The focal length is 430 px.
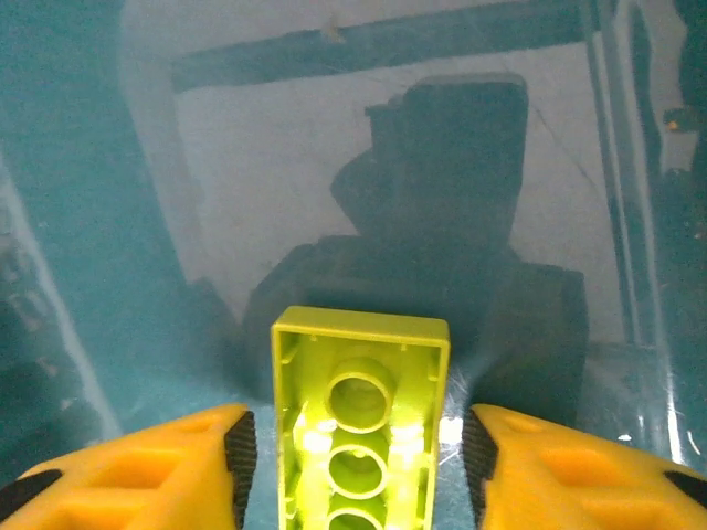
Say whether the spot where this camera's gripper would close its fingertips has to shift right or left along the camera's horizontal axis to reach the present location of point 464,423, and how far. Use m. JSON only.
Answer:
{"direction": "right", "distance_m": 0.023}

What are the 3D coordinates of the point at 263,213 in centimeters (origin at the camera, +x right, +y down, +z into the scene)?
(-2.0, -1.0, 9.0)

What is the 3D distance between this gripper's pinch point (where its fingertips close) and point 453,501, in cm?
3.1

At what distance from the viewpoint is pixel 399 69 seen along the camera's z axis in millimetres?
78

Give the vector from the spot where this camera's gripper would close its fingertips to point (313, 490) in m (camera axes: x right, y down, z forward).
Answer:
(-0.010, 0.015, 0.001)

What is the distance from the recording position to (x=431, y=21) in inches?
2.94

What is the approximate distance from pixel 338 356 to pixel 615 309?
5.4 cm

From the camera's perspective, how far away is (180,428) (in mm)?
77

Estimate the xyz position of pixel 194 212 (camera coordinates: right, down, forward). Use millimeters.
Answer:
(-35, -11, 93)

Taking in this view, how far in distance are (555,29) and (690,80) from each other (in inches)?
0.89

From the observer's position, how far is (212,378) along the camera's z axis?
0.103 meters

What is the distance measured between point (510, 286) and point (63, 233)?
0.100 metres

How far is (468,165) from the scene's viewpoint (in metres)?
0.080

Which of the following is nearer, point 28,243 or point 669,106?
point 669,106

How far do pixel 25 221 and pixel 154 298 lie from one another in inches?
1.35

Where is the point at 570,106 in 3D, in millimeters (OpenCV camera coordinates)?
(37, -27, 74)

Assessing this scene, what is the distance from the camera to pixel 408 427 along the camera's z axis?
8.8 centimetres

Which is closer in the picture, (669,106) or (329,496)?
(669,106)

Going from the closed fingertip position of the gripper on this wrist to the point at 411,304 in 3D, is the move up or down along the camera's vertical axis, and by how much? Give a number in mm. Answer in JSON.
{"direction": "up", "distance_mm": 26}

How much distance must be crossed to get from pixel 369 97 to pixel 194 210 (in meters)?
0.044

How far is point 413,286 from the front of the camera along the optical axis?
0.088m

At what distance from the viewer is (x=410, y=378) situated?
85 mm

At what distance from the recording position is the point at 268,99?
0.084 meters

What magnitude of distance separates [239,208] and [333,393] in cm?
4.3
